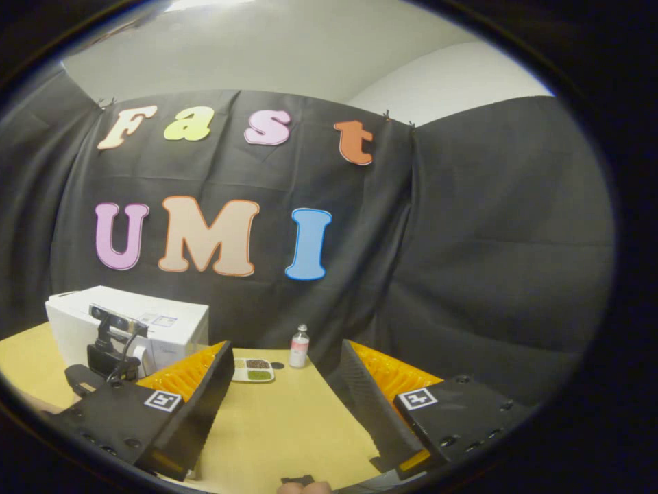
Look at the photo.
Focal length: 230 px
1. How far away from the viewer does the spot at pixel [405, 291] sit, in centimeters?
88.6 centimeters
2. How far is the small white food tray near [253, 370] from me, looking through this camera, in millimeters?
590 millimeters
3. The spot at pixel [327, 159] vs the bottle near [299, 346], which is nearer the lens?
the bottle near [299, 346]
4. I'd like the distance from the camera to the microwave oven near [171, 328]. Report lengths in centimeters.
35.7 centimeters
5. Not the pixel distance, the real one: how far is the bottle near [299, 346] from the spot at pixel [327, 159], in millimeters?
833 millimeters
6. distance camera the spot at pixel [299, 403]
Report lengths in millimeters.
469 millimeters
